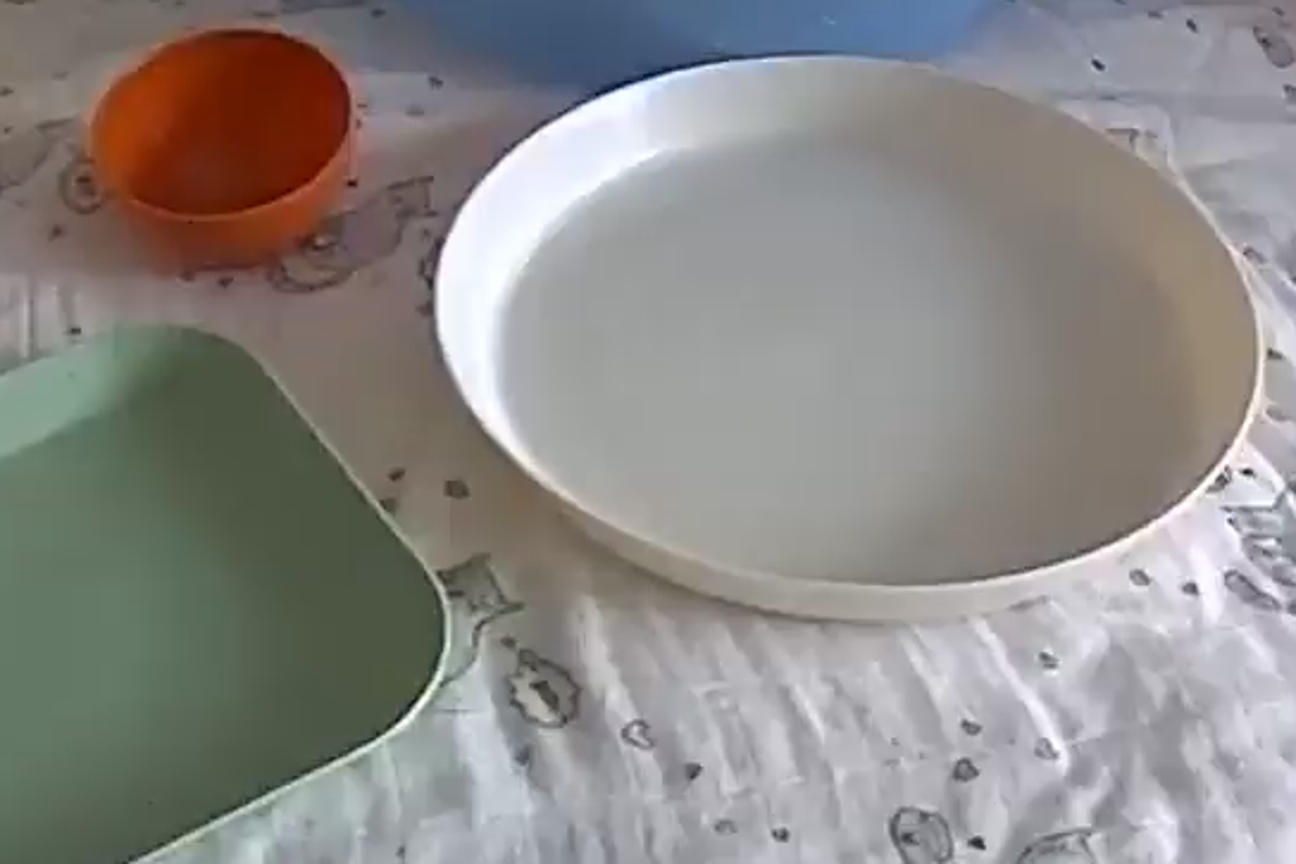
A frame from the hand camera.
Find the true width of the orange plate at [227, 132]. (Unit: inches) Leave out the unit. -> 2.6
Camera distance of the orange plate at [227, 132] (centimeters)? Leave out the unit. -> 44.4
